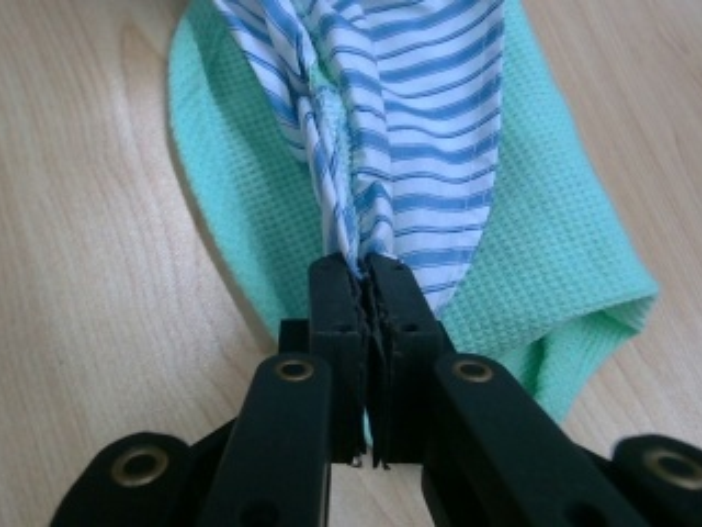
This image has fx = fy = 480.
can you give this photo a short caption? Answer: a black robot gripper pinches striped fabric over a teal textured cloth on a wooden surface.
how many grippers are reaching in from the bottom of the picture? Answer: there is one gripper.
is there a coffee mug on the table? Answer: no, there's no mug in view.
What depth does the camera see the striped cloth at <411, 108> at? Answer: About 5.6 inches.
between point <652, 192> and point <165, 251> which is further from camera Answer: Point <652, 192>.
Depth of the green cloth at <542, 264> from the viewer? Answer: About 5.7 inches.
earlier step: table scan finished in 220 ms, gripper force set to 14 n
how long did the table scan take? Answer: the table scan took 220 ms.
